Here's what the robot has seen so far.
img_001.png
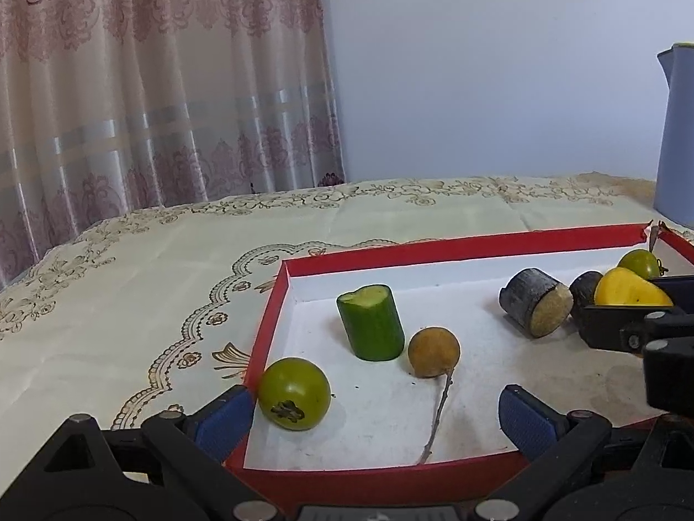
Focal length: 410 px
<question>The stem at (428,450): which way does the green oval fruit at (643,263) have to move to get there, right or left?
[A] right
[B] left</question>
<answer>B</answer>
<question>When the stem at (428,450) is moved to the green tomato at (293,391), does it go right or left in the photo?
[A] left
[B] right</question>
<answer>A</answer>
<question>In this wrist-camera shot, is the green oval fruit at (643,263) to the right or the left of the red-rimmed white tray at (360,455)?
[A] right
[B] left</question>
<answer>A</answer>
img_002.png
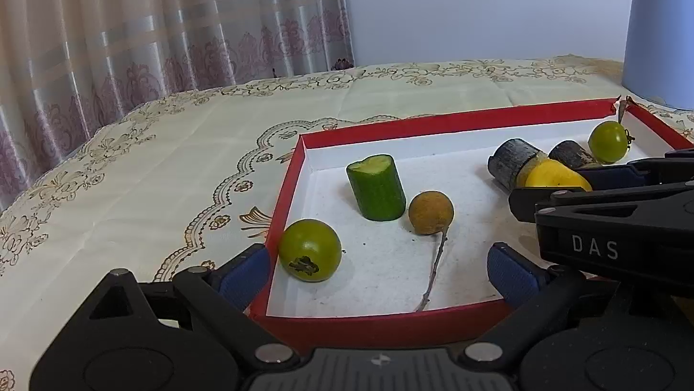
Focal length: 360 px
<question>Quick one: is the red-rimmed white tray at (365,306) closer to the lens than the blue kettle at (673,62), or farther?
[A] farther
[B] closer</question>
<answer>B</answer>
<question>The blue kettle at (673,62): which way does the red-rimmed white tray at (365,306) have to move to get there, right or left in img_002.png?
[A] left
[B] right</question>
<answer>B</answer>
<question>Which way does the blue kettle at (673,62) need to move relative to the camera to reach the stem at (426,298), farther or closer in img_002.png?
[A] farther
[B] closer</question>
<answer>B</answer>
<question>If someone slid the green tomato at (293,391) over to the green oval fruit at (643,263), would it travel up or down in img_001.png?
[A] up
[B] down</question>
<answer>A</answer>
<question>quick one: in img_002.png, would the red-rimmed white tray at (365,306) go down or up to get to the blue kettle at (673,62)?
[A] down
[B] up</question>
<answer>B</answer>
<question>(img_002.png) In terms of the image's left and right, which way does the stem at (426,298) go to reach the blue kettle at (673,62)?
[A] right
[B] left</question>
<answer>A</answer>
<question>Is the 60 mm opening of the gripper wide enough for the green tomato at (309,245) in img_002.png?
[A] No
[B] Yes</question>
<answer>B</answer>
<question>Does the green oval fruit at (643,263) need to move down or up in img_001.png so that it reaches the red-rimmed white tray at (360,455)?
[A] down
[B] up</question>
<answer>A</answer>
